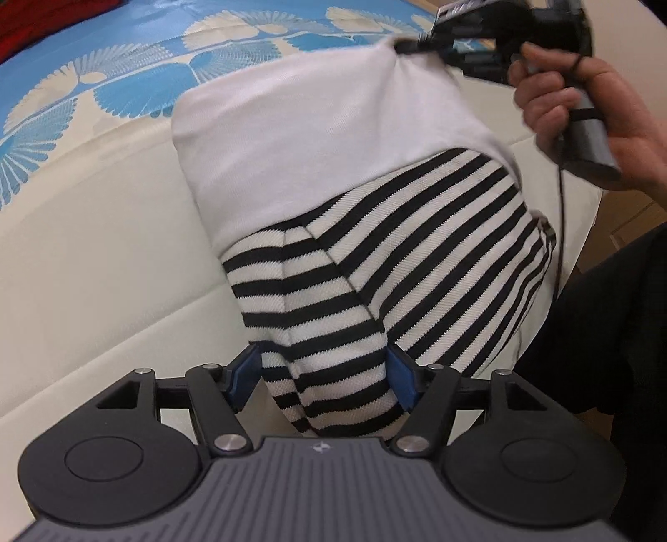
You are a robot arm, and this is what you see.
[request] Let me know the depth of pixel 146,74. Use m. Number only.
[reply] 0.285
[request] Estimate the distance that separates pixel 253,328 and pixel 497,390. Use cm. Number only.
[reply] 11.4
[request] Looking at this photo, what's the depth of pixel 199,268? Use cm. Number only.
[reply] 20.6
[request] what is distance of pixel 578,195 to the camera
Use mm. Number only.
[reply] 415
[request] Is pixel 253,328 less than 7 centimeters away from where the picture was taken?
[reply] No.
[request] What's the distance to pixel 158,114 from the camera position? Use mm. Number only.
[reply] 257
